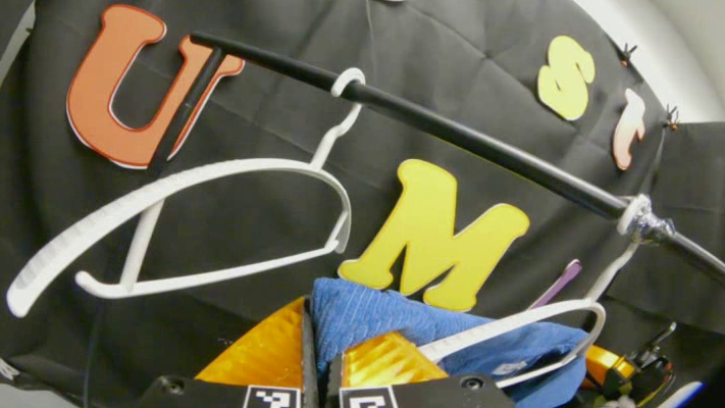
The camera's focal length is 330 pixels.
Input: Which sits further from the lens, the blue knitted garment located at <385, 325> or the black rail located at <447, 132>?
Output: Looking at the black rail located at <447, 132> and the blue knitted garment located at <385, 325>, the one further back is the black rail.
Input: I'd like to know which is nearer the camera: the spot at pixel <241, 8> or the spot at pixel <449, 72>.
Output: Depth-wise, of the spot at pixel <241, 8> and the spot at pixel <449, 72>, the nearer is the spot at pixel <241, 8>.
Input: How do the spot at pixel <271, 369> and the spot at pixel <104, 172> compare, which is closer to the camera?
Output: In this photo, of the spot at pixel <271, 369> and the spot at pixel <104, 172>, the one closer to the camera is the spot at pixel <271, 369>.
Input: Checking: how far is the spot at pixel <525, 74> from my camera right now?
Output: Measured from the camera, the spot at pixel <525, 74> is 57.2 cm away.
